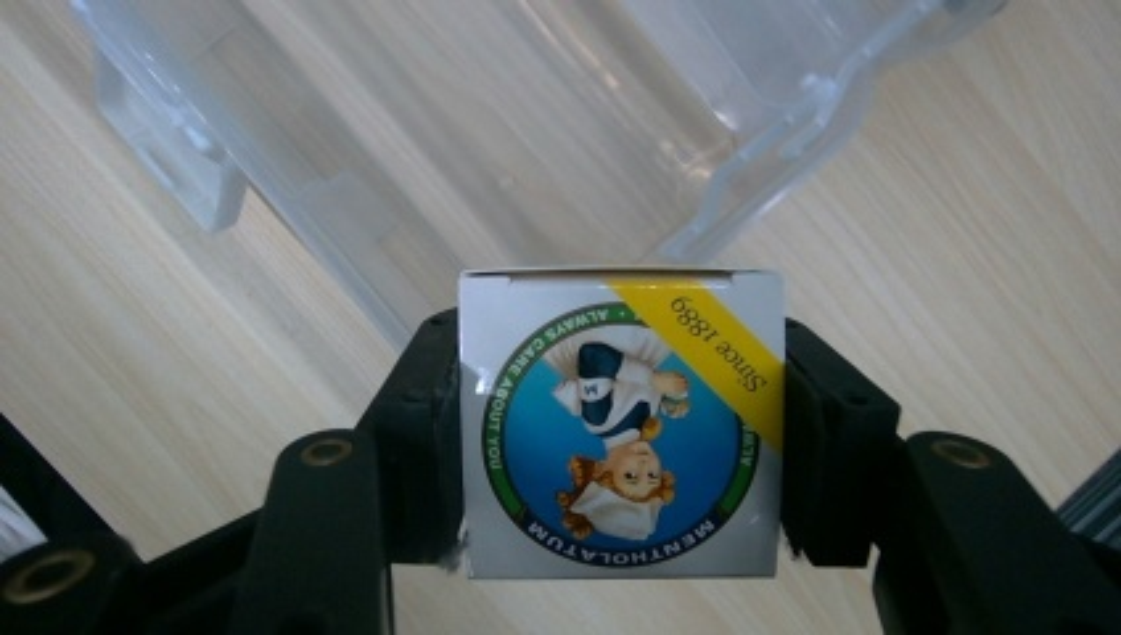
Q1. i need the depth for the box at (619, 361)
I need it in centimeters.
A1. 8.2

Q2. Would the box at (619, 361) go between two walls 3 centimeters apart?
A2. No.

